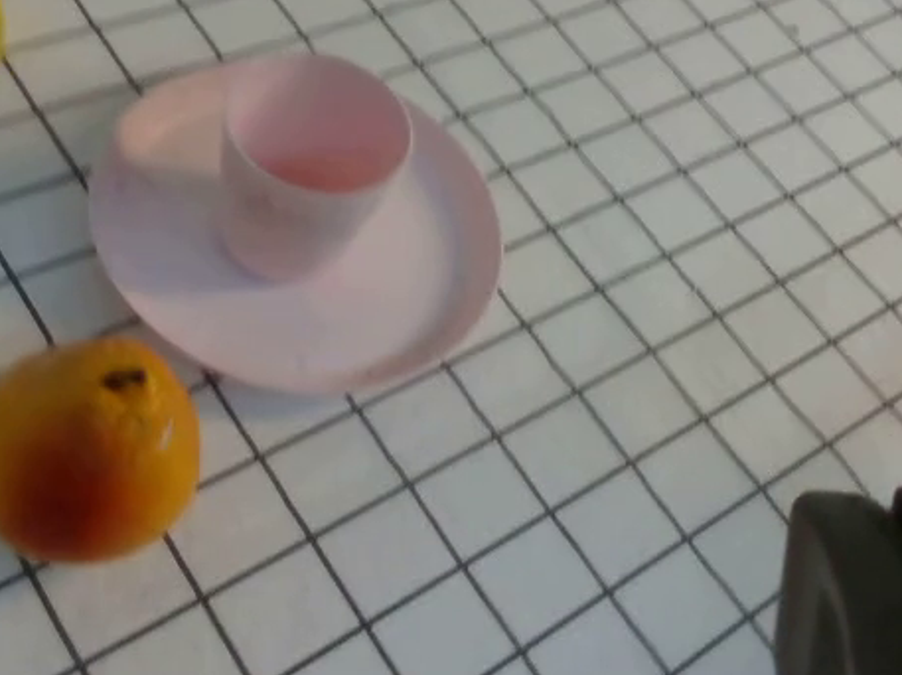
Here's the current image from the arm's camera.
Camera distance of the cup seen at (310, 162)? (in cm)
around 53.4 centimeters

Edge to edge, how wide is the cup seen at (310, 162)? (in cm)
around 7.5 centimeters

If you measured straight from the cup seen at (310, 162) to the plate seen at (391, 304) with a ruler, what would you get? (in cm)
around 7.3 centimeters

